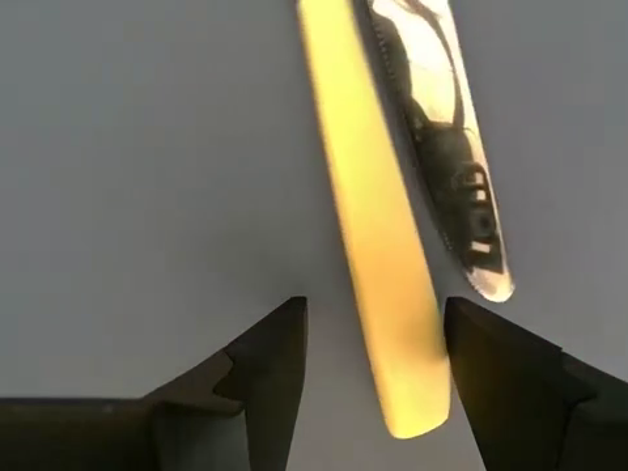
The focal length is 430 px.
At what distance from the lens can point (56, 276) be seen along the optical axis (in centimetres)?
11.4

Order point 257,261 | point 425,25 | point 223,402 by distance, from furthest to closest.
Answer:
point 257,261
point 425,25
point 223,402

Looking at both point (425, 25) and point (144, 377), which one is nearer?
point (425, 25)

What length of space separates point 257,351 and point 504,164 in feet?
0.257

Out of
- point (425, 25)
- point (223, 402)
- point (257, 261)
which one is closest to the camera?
point (223, 402)

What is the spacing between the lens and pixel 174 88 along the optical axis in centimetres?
10.1

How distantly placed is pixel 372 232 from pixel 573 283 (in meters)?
0.063

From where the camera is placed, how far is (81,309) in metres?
0.117

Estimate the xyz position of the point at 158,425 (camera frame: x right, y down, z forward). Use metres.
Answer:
(-0.013, 0.016, 0.036)

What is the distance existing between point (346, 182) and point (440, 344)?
0.051 metres

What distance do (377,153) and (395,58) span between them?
22 millimetres

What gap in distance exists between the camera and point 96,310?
0.385 ft

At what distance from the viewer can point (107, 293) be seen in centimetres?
11.6

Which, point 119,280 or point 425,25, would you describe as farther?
point 119,280

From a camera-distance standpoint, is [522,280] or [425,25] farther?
[522,280]

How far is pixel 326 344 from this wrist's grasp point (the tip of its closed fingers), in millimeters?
21

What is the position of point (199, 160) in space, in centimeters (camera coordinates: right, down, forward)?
(-2.8, -1.9, 10.6)

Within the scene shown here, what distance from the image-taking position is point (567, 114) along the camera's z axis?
0.104m

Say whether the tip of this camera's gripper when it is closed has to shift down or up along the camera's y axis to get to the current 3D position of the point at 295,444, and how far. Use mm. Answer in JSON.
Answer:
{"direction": "down", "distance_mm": 45}

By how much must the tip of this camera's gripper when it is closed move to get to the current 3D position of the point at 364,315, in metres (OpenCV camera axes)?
(-0.002, 0.001, 0.003)

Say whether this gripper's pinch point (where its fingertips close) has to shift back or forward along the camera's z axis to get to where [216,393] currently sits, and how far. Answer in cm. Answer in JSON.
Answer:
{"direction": "back", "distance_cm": 4.9}

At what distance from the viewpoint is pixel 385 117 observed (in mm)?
103

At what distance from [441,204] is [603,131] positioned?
47 millimetres

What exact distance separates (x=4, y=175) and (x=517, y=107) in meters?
0.128

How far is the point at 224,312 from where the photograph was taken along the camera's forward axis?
0.388ft

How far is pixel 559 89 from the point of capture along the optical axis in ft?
0.335

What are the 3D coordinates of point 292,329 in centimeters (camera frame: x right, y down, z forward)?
(-0.4, 1.9, 8.5)
